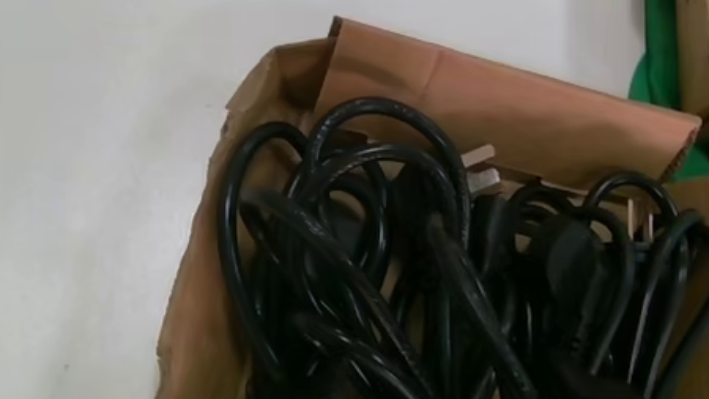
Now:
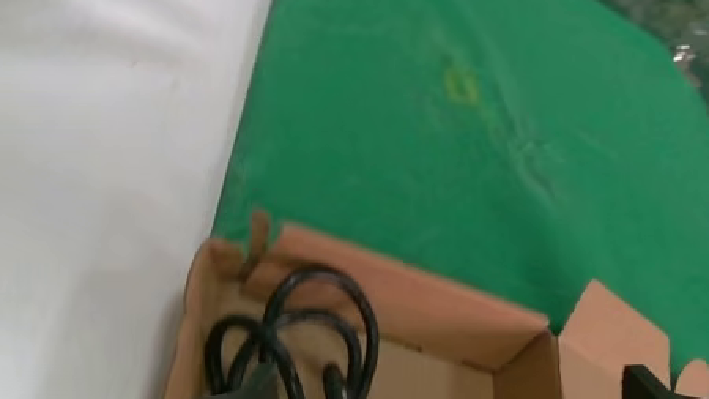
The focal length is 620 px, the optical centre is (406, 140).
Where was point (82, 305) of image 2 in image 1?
out of view
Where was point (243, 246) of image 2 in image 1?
out of view
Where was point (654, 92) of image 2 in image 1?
out of view
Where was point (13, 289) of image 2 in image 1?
out of view
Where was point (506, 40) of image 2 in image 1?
out of view
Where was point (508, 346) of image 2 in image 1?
out of view
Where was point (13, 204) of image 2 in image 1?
out of view
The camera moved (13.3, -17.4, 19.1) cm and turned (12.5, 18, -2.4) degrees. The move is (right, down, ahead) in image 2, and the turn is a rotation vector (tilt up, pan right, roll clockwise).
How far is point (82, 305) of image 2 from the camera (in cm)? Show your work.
Match in image 1: out of view, so can't triangulate
Estimated depth ≈ 28.1 cm
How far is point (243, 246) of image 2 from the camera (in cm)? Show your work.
Match in image 1: out of view, so can't triangulate
Estimated depth ≈ 29.2 cm
